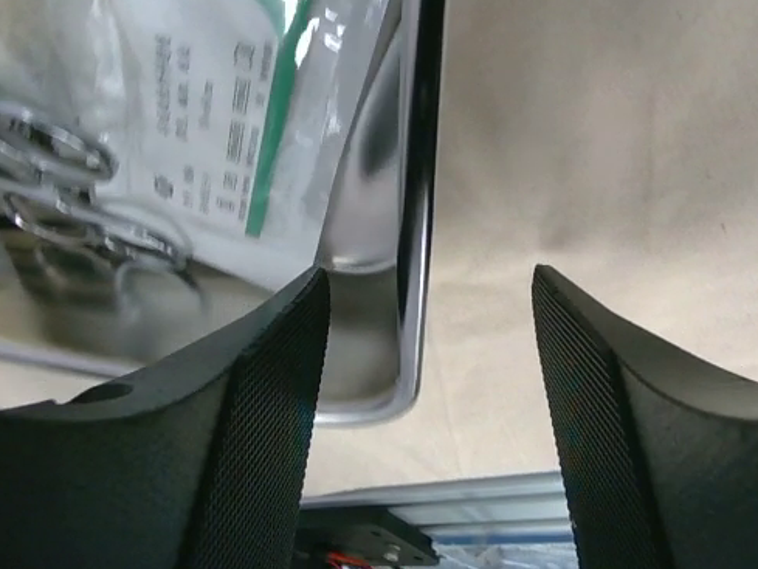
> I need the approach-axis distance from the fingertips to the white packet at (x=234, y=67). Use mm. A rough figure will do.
Roughly 26 millimeters.
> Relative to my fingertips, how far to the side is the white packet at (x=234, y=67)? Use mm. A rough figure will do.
Left by 43 millimeters.
